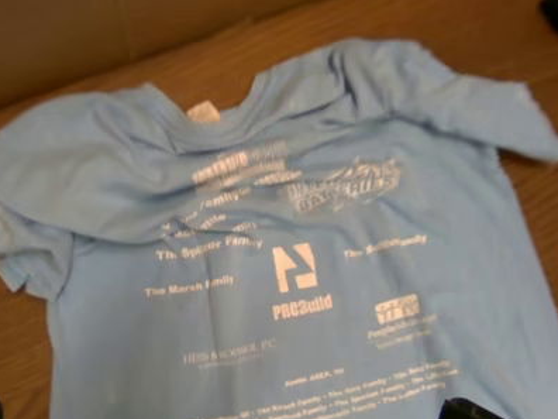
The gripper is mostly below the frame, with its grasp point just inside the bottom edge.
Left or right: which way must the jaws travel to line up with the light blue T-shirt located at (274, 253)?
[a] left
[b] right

b

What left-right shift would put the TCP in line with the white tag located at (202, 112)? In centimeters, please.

Left 1.8 centimeters

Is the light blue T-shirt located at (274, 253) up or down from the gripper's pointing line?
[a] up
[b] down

b

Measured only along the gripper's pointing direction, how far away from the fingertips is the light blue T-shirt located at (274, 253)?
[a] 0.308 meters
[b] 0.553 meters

a

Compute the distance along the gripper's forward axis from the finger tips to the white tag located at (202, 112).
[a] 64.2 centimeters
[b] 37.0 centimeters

b

